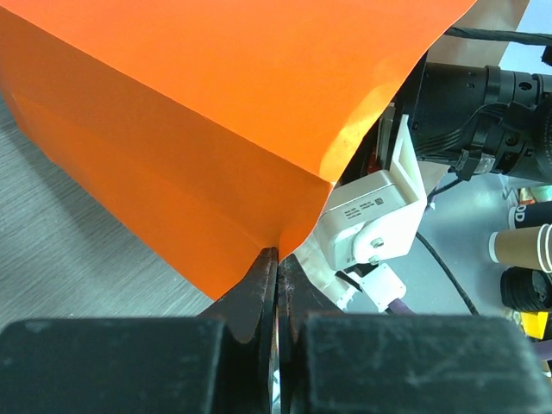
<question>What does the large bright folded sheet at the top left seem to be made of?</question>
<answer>Paper or thin card</answer>
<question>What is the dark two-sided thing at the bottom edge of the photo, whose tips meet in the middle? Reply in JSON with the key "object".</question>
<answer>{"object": "gripper"}</answer>
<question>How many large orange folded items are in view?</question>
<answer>Just one</answer>
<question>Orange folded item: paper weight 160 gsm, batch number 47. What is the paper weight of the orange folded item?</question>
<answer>Its paper weight is 160 gsm.</answer>
<question>Depth of the spot at pixel column 530, row 325 from the viewer? Use a full sentence.</question>
<answer>The spot at pixel column 530, row 325 has a depth from the camera of 0.774 meters.</answer>
<question>Please tell me the depth of the small label near column 366, row 204 as seen from the camera. Use a full sentence.</question>
<answer>The range from the camera to the small label near column 366, row 204 is 0.167 meters.</answer>
